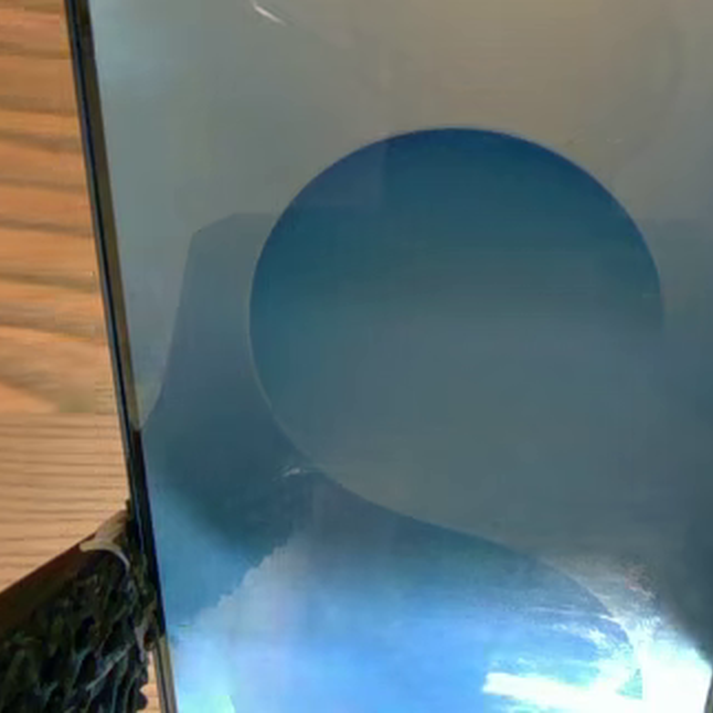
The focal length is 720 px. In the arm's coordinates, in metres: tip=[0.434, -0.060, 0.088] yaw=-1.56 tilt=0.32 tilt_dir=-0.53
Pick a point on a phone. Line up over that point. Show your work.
Phone: at (475, 137)
Going straight down, the gripper lands at: (446, 570)
Gap right in the picture ≈ 0.001 m
Gap up in the picture ≈ 0.055 m
Picture right, in the arm's axes = (cos(yaw), sin(yaw)) = (cos(-1.56), sin(-1.56)) = (0.011, -1.000)
Picture up, in the arm's axes = (-sin(yaw), cos(yaw)) = (1.000, 0.011)
Move = gap right × picture right + gap up × picture up = 0.001 × (0.011, -1.000) + 0.055 × (1.000, 0.011) = (0.055, 0.000) m
New position = tip + move = (0.434, -0.060) + (0.055, 0.000) = (0.489, -0.060) m
Length of the move = √(0.055² + 0.000²) = 0.055 m
Lined up before moving (within 0.02 m)? 0.055 ≥ 0.02, so no
